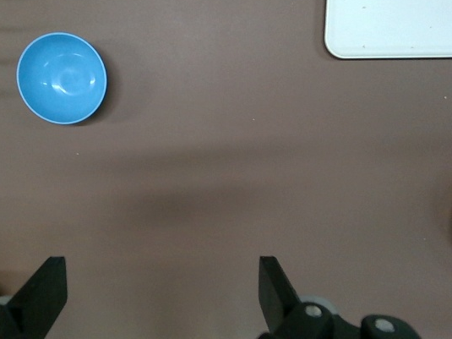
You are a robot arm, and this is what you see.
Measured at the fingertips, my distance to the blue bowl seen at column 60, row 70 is 437 millimeters.
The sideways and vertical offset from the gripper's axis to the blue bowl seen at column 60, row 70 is 188 millimeters left and 141 millimeters up.
